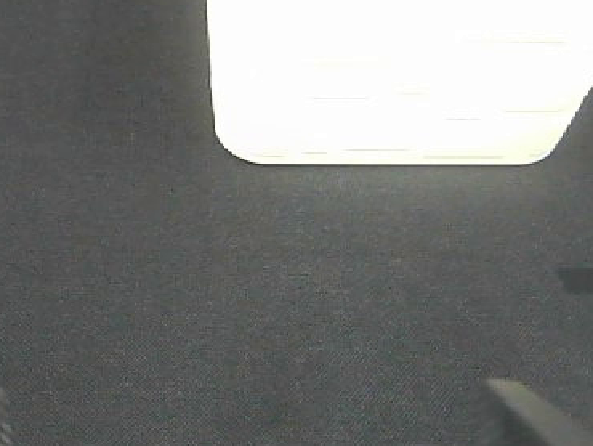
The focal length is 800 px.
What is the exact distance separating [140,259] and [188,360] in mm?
69

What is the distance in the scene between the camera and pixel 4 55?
533mm

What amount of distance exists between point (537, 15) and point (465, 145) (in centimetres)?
10.0

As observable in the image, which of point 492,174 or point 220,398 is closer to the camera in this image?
point 220,398

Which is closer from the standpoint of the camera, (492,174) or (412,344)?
(412,344)

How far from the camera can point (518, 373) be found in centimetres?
41.3

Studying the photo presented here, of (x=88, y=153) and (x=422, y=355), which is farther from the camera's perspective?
(x=88, y=153)

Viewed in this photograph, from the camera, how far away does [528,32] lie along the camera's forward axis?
1.356 ft

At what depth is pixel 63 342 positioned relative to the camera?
396 millimetres

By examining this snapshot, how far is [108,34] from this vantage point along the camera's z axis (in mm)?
557

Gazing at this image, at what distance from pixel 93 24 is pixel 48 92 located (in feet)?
0.249

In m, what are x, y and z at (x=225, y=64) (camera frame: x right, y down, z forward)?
(-0.038, -0.084, 0.424)

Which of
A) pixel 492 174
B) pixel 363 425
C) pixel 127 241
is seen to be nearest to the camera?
pixel 363 425

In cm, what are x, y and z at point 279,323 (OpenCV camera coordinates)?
(-0.9, 5.2, 41.7)

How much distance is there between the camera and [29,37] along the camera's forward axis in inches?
21.51

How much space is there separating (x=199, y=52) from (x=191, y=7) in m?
0.051

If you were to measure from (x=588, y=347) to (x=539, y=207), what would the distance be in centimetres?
9.6

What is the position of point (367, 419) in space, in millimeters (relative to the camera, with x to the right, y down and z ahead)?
(34, 94, 388)

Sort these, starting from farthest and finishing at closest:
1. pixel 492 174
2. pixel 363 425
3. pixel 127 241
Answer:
pixel 492 174 → pixel 127 241 → pixel 363 425

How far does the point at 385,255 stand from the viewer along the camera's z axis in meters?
0.454

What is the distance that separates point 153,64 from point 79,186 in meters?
0.120

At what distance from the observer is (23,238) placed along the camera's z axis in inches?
17.12

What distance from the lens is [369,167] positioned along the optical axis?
19.57 inches
